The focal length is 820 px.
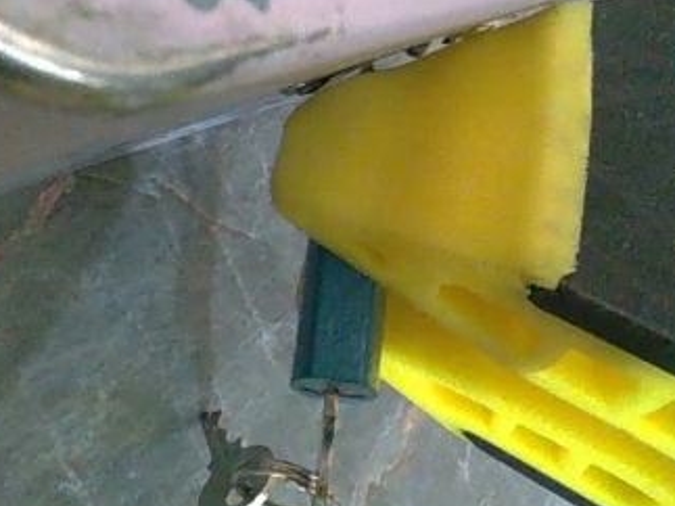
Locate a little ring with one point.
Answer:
(287, 496)

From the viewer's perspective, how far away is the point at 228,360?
0.15m

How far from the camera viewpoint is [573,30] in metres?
0.09

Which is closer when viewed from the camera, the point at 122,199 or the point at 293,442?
the point at 122,199

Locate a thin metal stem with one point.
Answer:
(329, 433)

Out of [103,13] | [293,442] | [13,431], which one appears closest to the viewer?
[103,13]

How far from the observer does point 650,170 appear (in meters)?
0.08

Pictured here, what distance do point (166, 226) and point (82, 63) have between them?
10.7cm

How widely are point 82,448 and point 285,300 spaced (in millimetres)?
57

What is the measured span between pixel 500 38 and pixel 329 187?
0.03 m

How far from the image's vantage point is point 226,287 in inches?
5.92

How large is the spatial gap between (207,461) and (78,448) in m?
0.03

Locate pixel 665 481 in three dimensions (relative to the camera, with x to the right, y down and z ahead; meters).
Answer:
(0.040, 0.028, 0.104)

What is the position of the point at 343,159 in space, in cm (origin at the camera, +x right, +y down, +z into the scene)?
(0.1, -1.0, 9.3)

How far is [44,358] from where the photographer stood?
116 mm

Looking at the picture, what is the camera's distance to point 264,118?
170mm

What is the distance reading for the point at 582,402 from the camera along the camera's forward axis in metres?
0.09

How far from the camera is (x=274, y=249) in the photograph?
0.16m

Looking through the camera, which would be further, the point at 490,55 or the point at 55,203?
the point at 55,203
